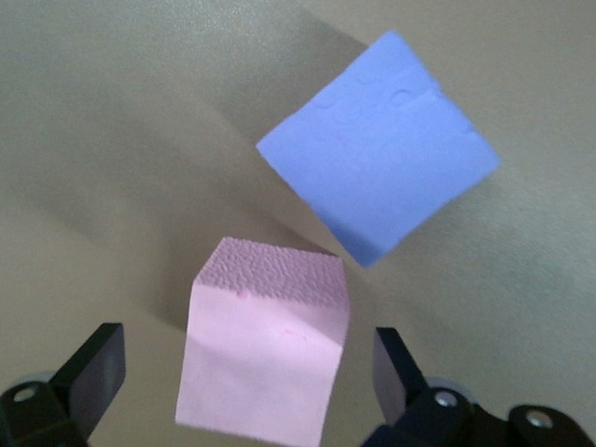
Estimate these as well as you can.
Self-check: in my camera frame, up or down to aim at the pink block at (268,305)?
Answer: up
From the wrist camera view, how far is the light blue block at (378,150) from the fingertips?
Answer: roughly 3.5 inches
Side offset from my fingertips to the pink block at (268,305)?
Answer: right by 0.3 inches
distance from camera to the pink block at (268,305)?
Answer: roughly 6.2 inches
